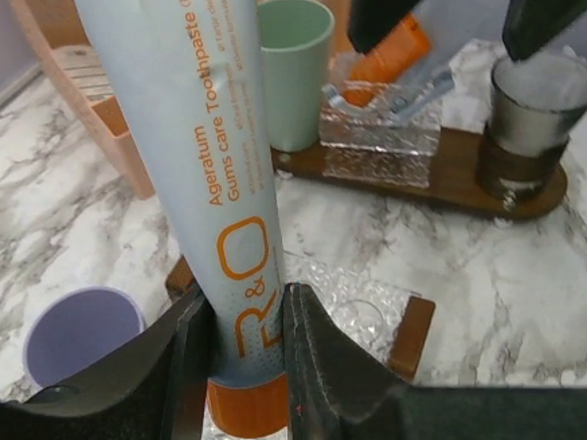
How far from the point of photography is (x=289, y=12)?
0.494m

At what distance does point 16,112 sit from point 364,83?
0.455 m

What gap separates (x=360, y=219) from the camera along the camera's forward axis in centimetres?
51.4

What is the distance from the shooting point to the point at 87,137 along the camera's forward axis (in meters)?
0.616

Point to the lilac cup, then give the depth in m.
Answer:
(81,334), 0.364 m

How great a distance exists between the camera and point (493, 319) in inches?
17.32

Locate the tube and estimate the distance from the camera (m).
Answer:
[199, 103], 0.106 m

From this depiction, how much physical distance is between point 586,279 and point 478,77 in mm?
290

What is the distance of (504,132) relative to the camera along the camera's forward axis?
438 millimetres

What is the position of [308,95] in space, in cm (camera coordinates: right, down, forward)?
(1.3, -11.2, 48.0)

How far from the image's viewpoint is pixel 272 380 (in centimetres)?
14.4

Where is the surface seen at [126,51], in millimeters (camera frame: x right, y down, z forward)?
(-32, -33, 101)

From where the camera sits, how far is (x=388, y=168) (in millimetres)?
516

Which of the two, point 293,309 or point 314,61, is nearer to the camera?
point 293,309

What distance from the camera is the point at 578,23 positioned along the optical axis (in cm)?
68.0

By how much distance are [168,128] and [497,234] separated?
1.455ft

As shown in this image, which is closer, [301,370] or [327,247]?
[301,370]

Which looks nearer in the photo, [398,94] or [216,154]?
[216,154]

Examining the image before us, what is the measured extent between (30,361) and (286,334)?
262mm
